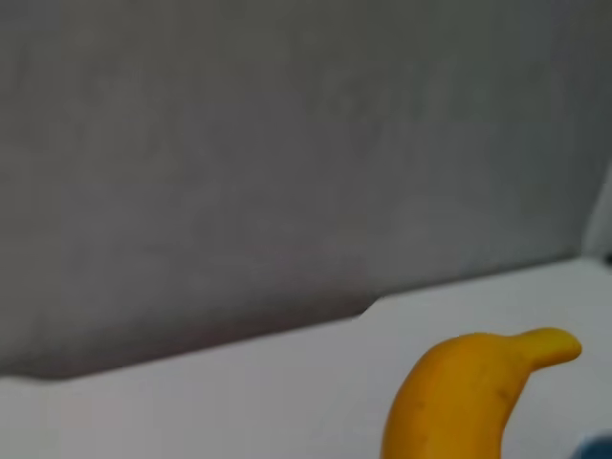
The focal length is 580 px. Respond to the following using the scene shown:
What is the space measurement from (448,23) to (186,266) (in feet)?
1.08

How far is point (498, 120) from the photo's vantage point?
2.068 ft

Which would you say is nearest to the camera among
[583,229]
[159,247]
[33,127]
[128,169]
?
[33,127]

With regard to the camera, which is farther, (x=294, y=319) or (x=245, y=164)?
(x=294, y=319)

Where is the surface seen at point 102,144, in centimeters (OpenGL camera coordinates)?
(-14.8, 6.6, -44.2)

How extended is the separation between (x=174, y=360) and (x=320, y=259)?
18.0cm

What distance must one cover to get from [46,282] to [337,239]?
277 millimetres

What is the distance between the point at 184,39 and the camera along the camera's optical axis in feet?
1.43

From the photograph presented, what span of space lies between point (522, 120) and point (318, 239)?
0.27 m

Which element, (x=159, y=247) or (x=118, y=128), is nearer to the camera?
(x=118, y=128)

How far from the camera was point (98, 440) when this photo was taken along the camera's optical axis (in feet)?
1.42

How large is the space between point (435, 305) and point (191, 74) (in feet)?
1.19

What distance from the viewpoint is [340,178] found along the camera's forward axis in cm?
56.7

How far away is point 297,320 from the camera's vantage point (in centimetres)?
62.5

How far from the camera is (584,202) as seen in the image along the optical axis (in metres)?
0.77

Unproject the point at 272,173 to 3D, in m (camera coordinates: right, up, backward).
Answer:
(-0.025, 0.053, -0.526)

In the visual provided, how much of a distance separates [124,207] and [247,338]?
204mm

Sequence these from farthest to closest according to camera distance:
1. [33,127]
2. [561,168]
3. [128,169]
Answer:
[561,168]
[128,169]
[33,127]

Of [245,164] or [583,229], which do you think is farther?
[583,229]

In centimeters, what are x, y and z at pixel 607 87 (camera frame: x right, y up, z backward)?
(36.0, 17.0, -68.8)

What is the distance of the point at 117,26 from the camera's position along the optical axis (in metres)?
0.41

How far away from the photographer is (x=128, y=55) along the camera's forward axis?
16.67 inches

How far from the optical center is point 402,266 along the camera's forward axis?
2.186 feet
